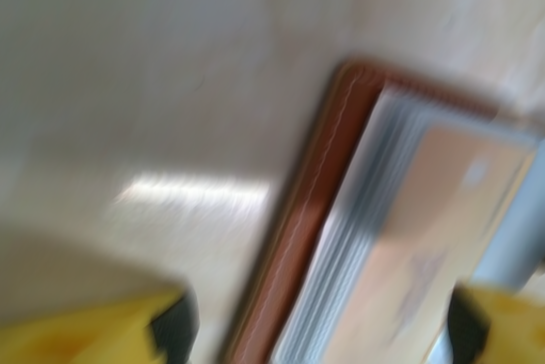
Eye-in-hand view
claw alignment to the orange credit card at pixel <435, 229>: 0.032m to the right, then 0.003m up
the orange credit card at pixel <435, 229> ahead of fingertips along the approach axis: 0.022m
